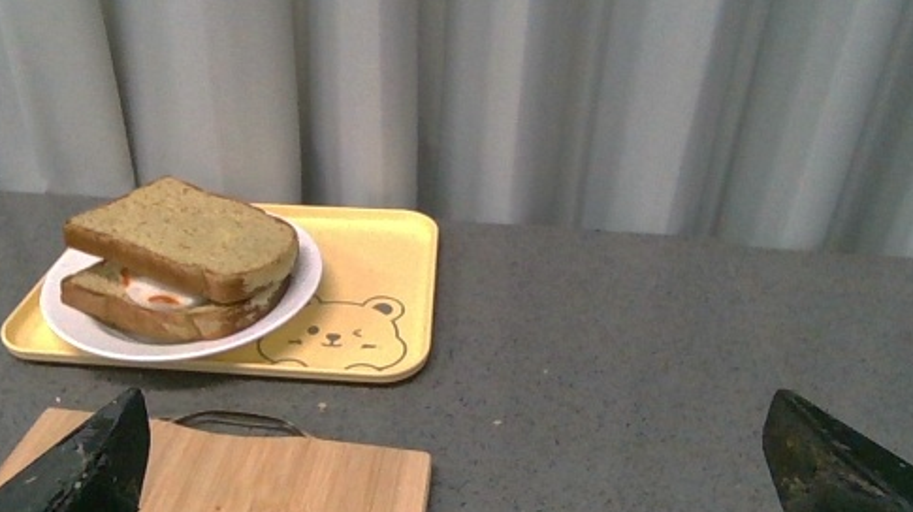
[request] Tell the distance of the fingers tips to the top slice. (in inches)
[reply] 17.5in
